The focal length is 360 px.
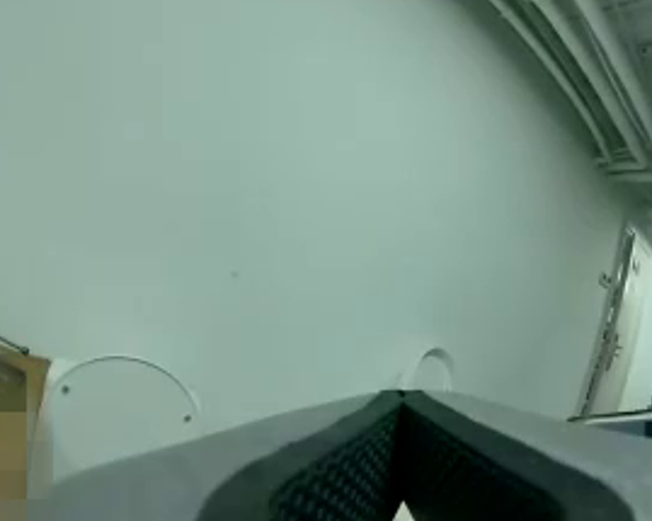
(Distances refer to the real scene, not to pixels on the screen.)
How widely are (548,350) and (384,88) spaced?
184.8 cm

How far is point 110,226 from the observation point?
942 mm

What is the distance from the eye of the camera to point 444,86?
1386 mm

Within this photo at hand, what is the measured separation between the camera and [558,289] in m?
1.98

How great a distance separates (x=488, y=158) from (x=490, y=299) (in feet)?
2.25

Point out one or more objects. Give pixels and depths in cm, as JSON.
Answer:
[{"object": "raised lid", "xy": [117, 413], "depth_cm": 78.2}]

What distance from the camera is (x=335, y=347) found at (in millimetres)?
1295

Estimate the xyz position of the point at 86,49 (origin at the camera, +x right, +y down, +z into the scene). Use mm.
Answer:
(-672, -537, 831)

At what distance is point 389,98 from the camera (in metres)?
1.27

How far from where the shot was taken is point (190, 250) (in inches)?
41.15

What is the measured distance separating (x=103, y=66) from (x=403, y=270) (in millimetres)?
1190

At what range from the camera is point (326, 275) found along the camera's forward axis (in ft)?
4.09

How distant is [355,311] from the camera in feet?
4.31

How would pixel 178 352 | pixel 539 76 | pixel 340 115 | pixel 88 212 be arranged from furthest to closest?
pixel 539 76 → pixel 340 115 → pixel 178 352 → pixel 88 212

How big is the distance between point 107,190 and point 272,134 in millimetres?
499

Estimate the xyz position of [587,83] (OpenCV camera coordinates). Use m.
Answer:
(1.532, -1.039, 1.653)

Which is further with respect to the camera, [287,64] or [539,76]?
[539,76]

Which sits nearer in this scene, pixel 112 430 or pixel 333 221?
pixel 112 430
